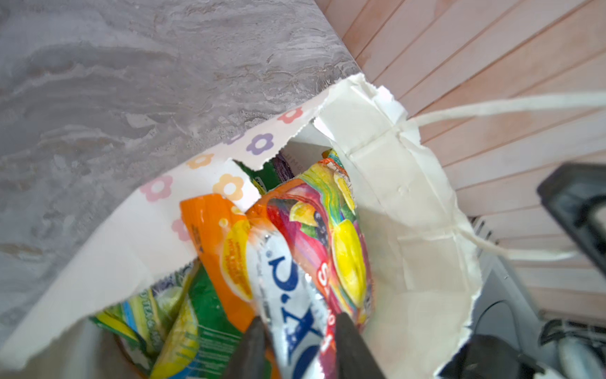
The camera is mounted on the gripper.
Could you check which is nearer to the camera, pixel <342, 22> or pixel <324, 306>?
Pixel <324, 306>

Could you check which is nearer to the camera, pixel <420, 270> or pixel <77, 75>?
Pixel <420, 270>

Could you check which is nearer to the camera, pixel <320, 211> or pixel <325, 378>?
Pixel <325, 378>

